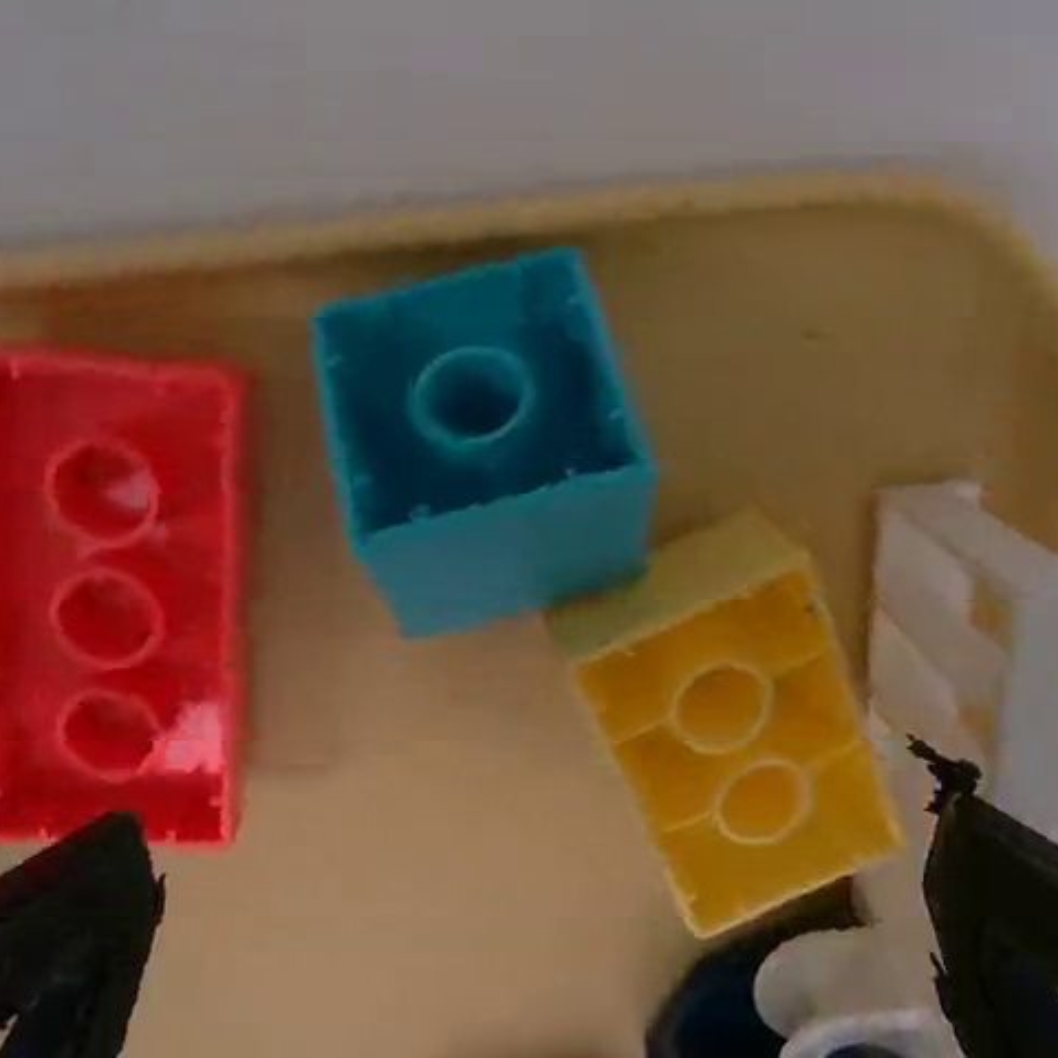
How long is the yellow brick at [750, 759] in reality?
Somewhere around 2.0 inches.
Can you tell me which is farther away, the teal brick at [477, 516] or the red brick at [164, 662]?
I'd go with the red brick.
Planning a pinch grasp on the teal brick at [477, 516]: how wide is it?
About 1.3 inches, judging by the image.
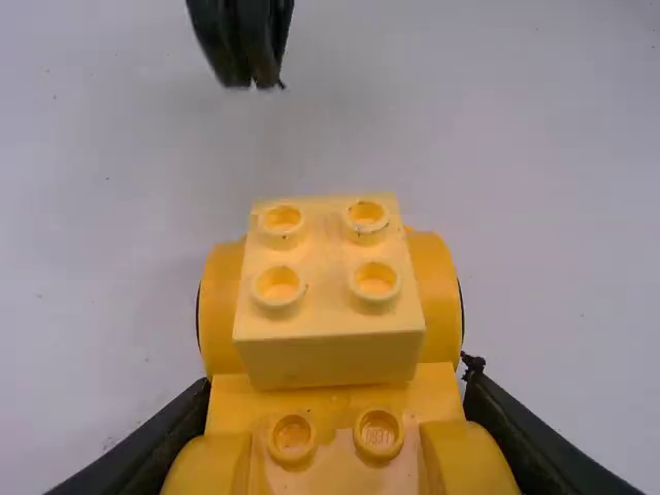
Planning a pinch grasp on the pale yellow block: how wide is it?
About 1.2 inches, judging by the image.
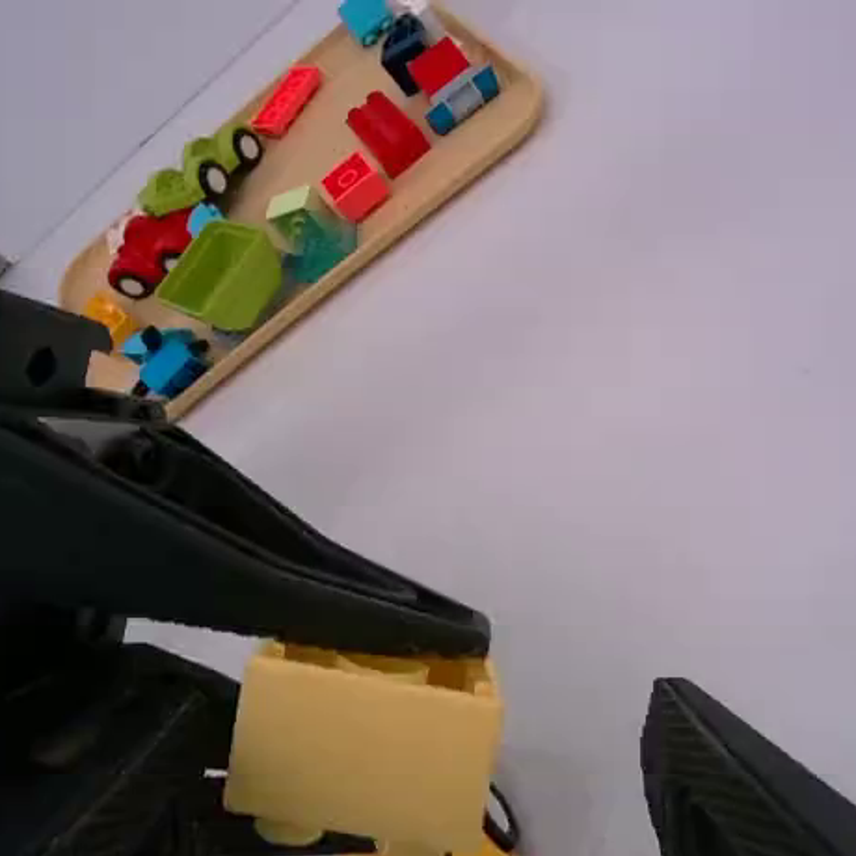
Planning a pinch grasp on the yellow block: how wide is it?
About 0.9 inches, judging by the image.
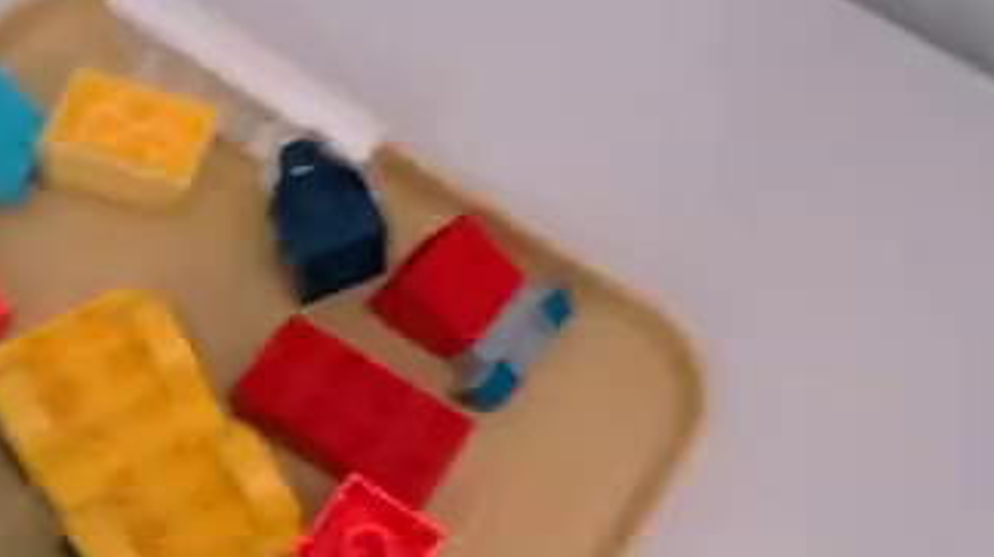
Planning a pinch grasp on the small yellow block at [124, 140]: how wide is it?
About 2.0 inches, judging by the image.
